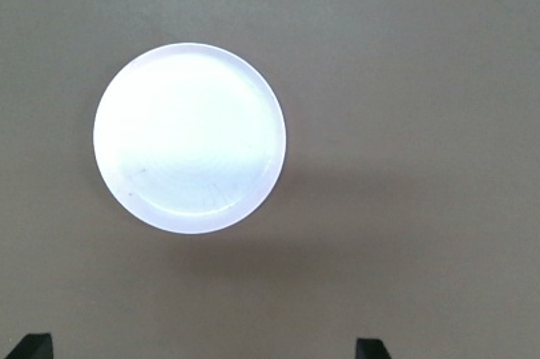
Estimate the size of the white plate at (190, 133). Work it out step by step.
Real span ≈ 18.6 cm
Opposite edges: (93, 138), (285, 138)
Span in pixels = 285 − 93 = 192 px
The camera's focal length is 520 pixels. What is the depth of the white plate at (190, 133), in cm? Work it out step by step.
Distance from the camera = focal length × real span ÷ span in pixels = 520 × 18.6 ÷ 192 = 50.4 cm
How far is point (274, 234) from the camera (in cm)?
52.9
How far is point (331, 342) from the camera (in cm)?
54.8
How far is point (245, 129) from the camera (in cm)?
50.5
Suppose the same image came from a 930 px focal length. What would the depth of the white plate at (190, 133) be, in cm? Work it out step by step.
Distance from the camera = focal length × real span ÷ span in pixels = 930 × 18.6 ÷ 192 = 90.1 cm
